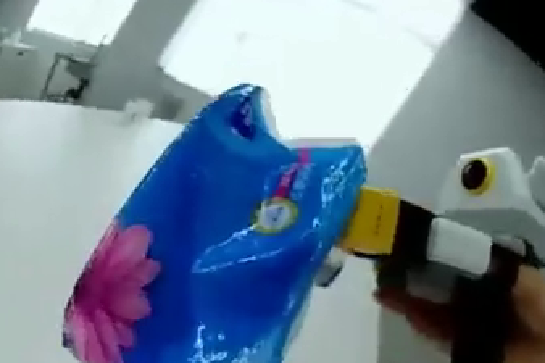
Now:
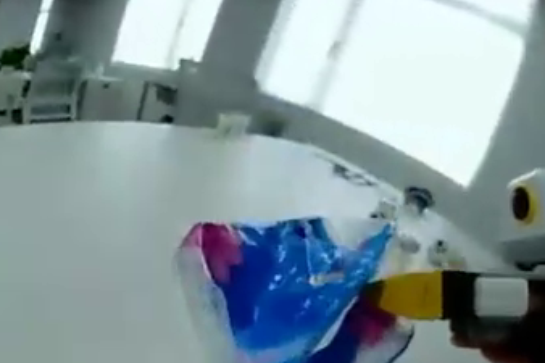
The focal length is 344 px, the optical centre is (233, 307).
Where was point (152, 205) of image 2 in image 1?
[77, 187]
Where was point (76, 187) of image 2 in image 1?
[18, 169]
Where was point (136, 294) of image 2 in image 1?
[77, 254]
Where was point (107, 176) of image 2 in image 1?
[40, 160]
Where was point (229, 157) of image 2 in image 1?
[133, 143]
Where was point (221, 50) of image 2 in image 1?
[135, 29]
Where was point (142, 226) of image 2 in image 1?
[73, 205]
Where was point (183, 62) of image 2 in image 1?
[102, 47]
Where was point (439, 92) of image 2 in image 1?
[336, 91]
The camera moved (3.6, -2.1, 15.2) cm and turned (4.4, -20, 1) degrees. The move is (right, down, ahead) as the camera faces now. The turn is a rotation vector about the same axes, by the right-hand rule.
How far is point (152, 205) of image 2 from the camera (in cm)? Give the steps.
In image 1: (77, 187)
Lens distortion: too large to triangulate
Estimated depth ~ 43.9 cm
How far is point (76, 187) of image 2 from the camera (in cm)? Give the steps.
In image 1: (18, 169)
Lens distortion: too large to triangulate
Estimated depth ~ 42.7 cm
